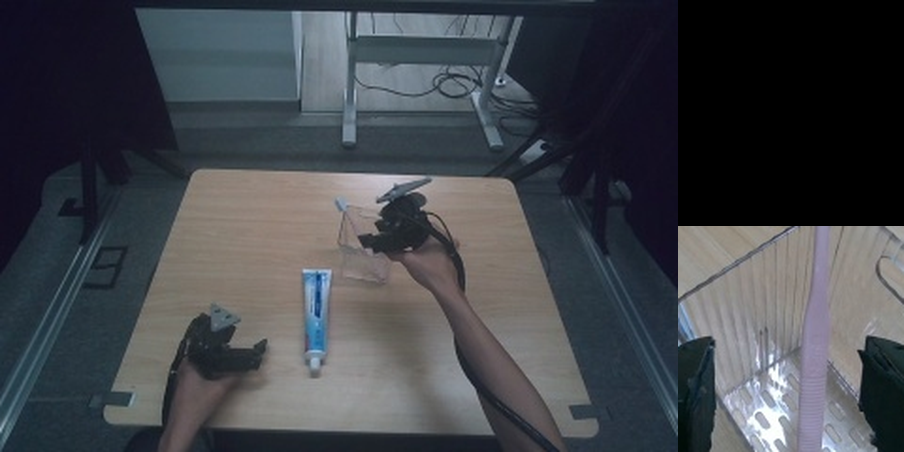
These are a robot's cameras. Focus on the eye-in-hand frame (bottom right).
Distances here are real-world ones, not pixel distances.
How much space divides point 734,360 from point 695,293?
0.066 metres

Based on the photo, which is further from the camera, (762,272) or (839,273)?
(839,273)

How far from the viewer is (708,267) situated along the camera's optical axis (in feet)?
0.916

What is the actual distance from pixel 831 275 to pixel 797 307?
0.080ft

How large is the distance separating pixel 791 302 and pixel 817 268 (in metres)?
0.040

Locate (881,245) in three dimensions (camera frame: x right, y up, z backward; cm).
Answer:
(3.6, 3.8, -15.2)

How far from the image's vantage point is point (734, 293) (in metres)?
0.154

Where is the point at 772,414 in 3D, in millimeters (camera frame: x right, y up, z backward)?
(-12, -47, -224)

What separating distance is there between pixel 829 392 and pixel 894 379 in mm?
147

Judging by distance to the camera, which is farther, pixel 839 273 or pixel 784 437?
pixel 784 437

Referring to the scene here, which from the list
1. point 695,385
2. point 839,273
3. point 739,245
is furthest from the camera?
point 739,245

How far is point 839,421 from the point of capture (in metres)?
0.227

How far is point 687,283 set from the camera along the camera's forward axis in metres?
0.271

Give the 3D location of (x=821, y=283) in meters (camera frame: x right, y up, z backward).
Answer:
(0.012, 0.023, -0.153)

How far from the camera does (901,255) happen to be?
14.6 cm

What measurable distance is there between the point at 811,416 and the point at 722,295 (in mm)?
66

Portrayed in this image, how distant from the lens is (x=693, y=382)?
0.080m

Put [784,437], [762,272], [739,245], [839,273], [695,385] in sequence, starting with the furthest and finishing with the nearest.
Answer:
[739,245] → [784,437] → [839,273] → [762,272] → [695,385]

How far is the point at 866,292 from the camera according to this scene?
6.85 inches

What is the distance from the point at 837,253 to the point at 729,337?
2.57 inches

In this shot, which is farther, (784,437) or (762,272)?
(784,437)

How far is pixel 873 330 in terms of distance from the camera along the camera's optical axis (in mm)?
185

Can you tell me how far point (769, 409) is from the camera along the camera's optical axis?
0.226m
